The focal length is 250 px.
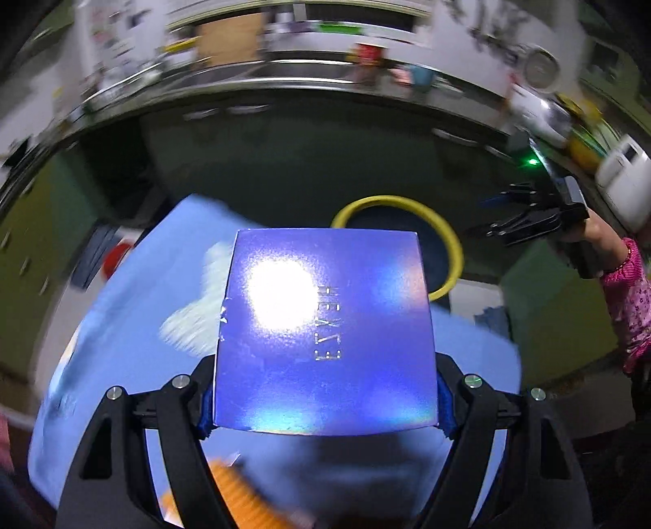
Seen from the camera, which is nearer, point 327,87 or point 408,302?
point 408,302

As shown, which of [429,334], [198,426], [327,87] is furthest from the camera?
[327,87]

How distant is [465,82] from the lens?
807 mm

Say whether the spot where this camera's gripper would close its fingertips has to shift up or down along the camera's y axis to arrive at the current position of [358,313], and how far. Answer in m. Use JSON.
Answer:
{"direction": "up", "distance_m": 0.018}

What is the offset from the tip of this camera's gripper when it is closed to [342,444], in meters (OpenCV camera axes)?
(0.019, 0.140, 0.072)

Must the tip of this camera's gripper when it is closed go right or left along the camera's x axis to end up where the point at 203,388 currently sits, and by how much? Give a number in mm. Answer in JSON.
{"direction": "left", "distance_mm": 43}

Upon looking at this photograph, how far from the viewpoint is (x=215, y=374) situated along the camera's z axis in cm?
7.5

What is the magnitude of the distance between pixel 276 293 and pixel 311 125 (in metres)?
0.711

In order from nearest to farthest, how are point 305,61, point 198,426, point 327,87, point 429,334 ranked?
point 198,426 → point 429,334 → point 327,87 → point 305,61

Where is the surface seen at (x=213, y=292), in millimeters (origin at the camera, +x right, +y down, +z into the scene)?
(-136, 30, 287)

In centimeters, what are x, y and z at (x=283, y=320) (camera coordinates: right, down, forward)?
(-1.4, 1.8, 8.6)

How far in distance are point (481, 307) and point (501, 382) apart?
103.2 centimetres

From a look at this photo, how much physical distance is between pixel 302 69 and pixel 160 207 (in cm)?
93.3

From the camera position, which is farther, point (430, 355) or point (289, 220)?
point (289, 220)

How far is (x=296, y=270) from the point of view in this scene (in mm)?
96

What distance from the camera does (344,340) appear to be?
0.083 meters

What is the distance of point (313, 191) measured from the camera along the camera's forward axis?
0.875 metres

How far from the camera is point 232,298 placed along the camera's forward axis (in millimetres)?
90

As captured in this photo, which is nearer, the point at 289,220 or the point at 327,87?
the point at 327,87

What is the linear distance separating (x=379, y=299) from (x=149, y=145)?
43.01 inches

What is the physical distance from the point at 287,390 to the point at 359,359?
0.085ft

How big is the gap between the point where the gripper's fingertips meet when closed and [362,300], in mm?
49

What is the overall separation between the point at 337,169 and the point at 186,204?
1.823 ft

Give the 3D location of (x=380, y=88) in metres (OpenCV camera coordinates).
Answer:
(0.167, -0.528, 0.580)

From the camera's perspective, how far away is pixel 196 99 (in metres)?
0.588

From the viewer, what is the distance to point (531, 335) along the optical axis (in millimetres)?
774

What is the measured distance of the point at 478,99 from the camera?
729mm
